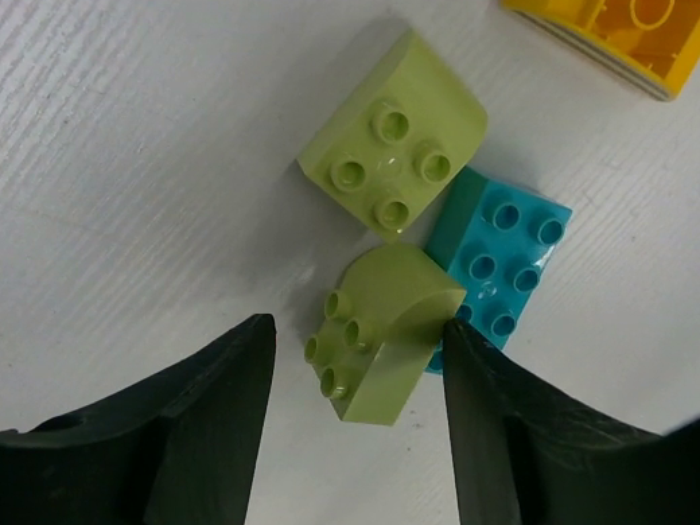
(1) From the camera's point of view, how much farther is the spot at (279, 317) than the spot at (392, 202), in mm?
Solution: 27
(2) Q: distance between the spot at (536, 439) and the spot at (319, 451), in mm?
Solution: 141
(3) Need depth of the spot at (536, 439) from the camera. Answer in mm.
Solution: 64
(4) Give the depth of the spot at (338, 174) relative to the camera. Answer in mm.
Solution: 134
